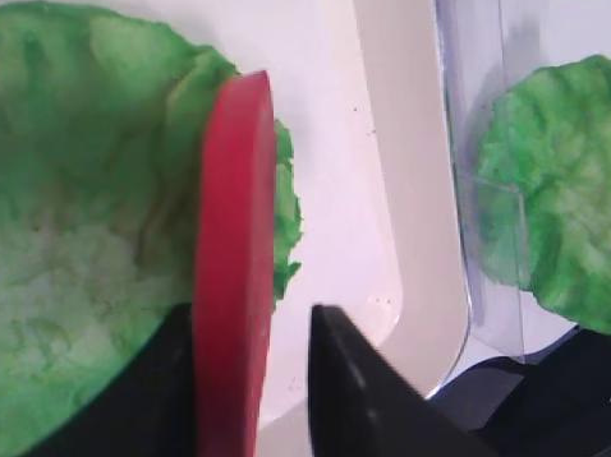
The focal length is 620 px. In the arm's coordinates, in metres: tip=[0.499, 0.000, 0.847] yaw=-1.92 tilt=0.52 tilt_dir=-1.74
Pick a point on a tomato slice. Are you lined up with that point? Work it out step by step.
Tomato slice: pixel (234, 291)
Spot straight below the gripper: (169, 252)
Offset right in the image ≈ -0.016 m, ignoring height (the point only appears right of the landing spot because of the viewpoint)
Offset up in the image ≈ 0.022 m, ignoring height (the point only appears below the landing spot because of the viewpoint)
Image right, in the arm's axes = (cos(yaw), sin(yaw)) = (cos(-1.92), sin(-1.92)) = (-0.342, -0.940)
Image up, in the arm's axes = (-sin(yaw), cos(yaw)) = (0.940, -0.342)
Move = offset right × image right + offset up × image up = -0.016 × (-0.342, -0.940) + 0.022 × (0.940, -0.342) = (0.026, 0.008) m
Goal = tip + move = (0.499, 0.000) + (0.026, 0.008) = (0.525, 0.008) m
Length of the move = √(0.026² + 0.008²) = 0.027 m
Lined up (within 0.02 m)? 0.027 ≥ 0.02, so no
